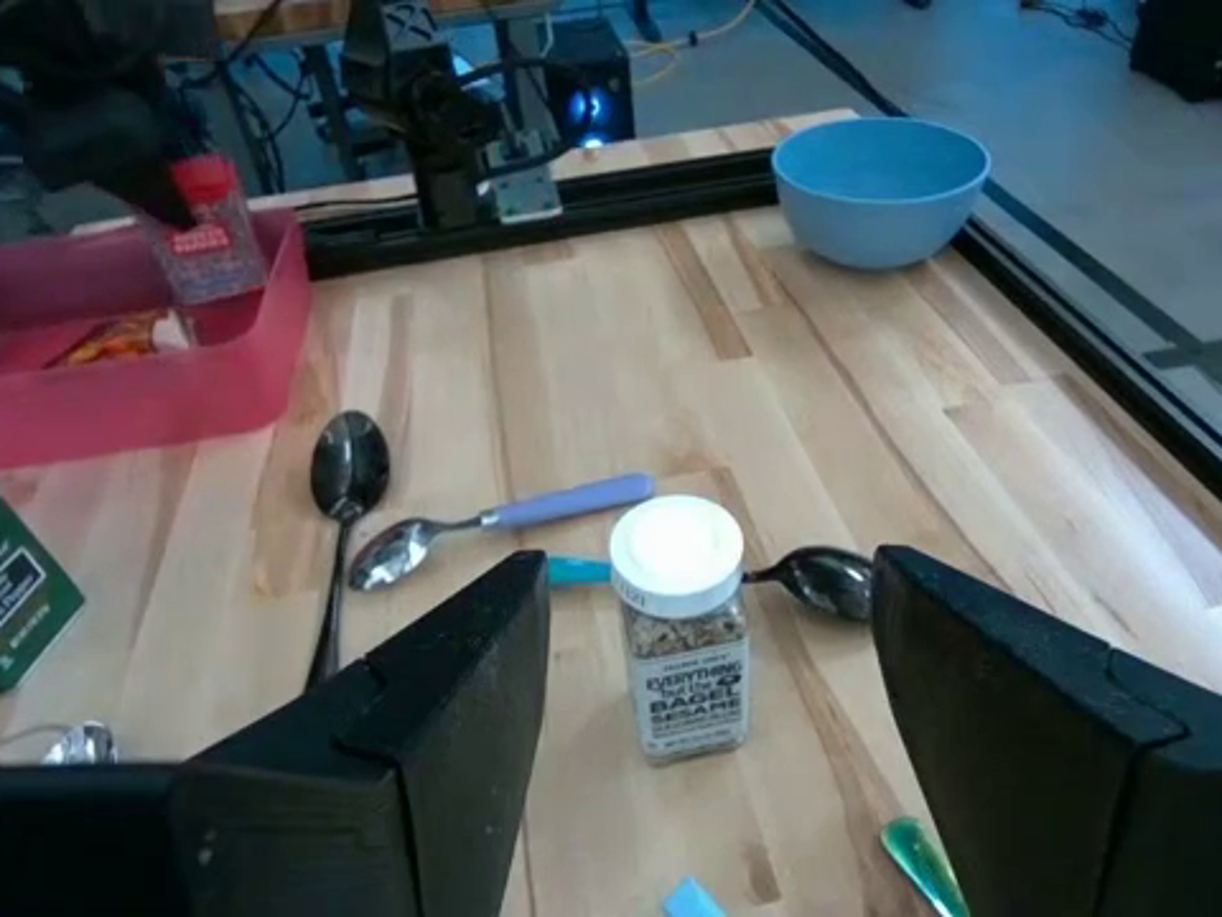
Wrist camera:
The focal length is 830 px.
quick one: in the image, would the bin located at (44, 383) go down or up to get to the white-lidded spice jar?
down
Centring the bin located at (44, 383) horizontally in the frame: does it need to travel right or left?
right
in terms of distance from the camera, is the white-lidded spice jar farther or closer than the bin located at (44, 383)?
closer
Where the bin located at (44, 383) is the reference, is the white-lidded spice jar right or left of it in the photo?
right
